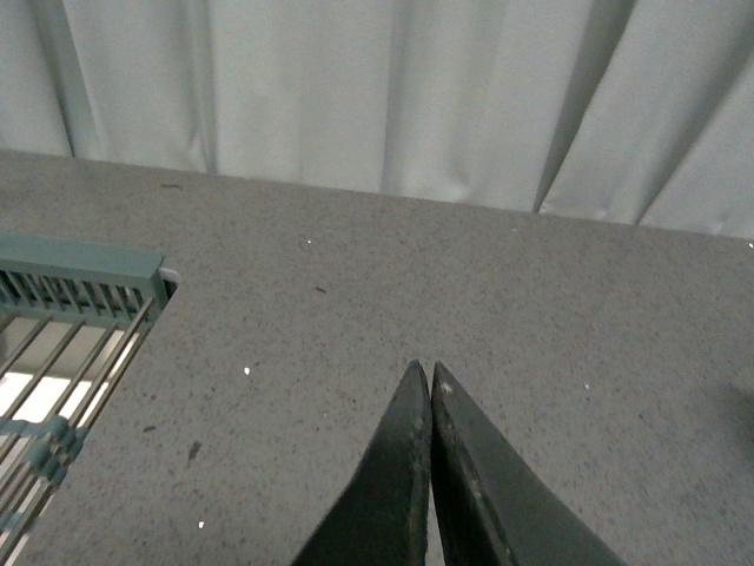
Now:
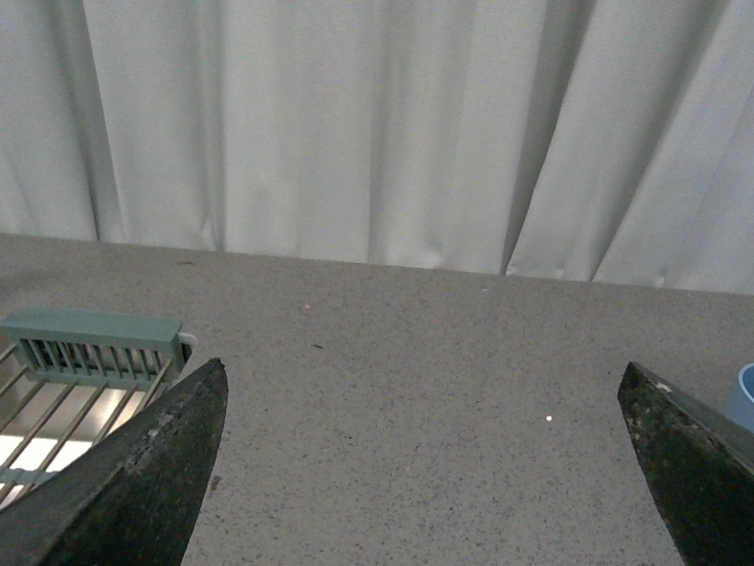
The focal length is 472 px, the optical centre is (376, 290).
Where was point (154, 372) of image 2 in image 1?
[135, 310]
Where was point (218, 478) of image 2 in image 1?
[198, 444]
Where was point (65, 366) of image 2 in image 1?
[34, 299]
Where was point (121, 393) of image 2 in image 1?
[100, 331]
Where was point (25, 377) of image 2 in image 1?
out of view
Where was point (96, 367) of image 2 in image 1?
[69, 302]
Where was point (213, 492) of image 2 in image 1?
[192, 461]
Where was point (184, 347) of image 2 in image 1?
[167, 284]
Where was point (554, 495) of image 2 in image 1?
[591, 480]
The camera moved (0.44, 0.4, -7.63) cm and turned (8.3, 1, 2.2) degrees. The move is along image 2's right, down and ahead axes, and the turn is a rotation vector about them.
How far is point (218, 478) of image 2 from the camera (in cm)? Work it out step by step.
Same point in image 1: (198, 444)
Lens distortion: small
With the camera's turn undone = (198, 444) rotated by (-8.3, -1, -2.2) degrees = (185, 533)
Parallax in y = 533 - 478 = 55 px
Pixels from centre = 533 - 290 = 243 px
Depth = (focal length × move down - pixels from centre × move ahead) / parallax = (472 × 0.4 - 243 × (-7.63)) / 55 = (188.8 - (-1854.09)) / 55 = 2042.89 / 55 = 37.1 cm
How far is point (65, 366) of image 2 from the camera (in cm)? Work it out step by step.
Same point in image 1: (34, 299)
Lens distortion: small
With the camera's turn undone = (34, 299) rotated by (-8.3, -1, -2.2) degrees = (18, 382)
Parallax in x = 18 - 65 = -47 px
Pixels from centre = 18 - 376 = -358 px
Depth = (focal length × move right - pixels from centre × move ahead) / parallax = (472 × 0.44 - (-358) × (-7.63)) / (-47) = (207.68 - 2731.54) / (-47) = -2523.86 / (-47) = 53.7 cm
